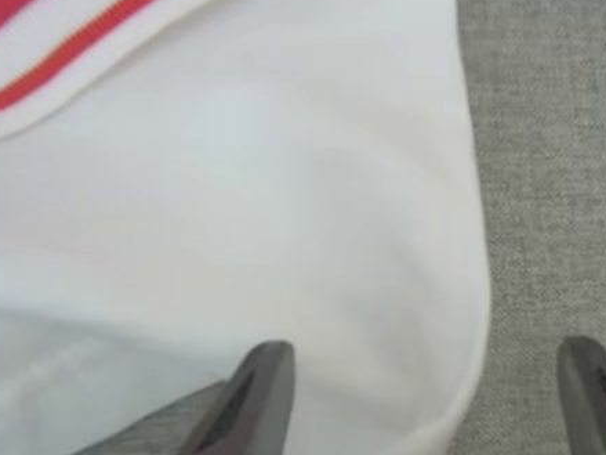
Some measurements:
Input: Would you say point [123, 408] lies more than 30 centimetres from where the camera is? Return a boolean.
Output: False
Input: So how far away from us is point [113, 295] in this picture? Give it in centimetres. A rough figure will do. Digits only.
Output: 12
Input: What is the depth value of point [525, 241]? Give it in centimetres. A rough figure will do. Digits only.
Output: 13
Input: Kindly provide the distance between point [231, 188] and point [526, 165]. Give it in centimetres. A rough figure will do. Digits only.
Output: 6
